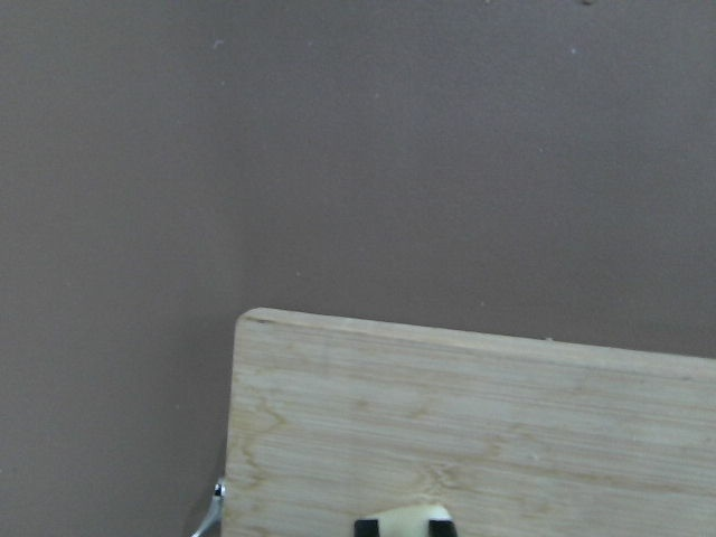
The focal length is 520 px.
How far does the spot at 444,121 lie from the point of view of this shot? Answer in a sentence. The spot at 444,121 lies at roughly 18.1 centimeters from the camera.
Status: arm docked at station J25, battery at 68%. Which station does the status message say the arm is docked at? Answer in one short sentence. The arm is docked at station J25.
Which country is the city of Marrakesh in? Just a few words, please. Morocco
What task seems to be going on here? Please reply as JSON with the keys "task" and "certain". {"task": "possibly handling a pale item on or near a wooden board", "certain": false}
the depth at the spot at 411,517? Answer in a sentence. The photo places the spot at 411,517 at a depth of 17.2 centimeters.
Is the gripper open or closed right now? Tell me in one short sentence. Its two dark tips are apart, so it looks at least partly open.
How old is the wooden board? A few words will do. Can't tell from the photo.
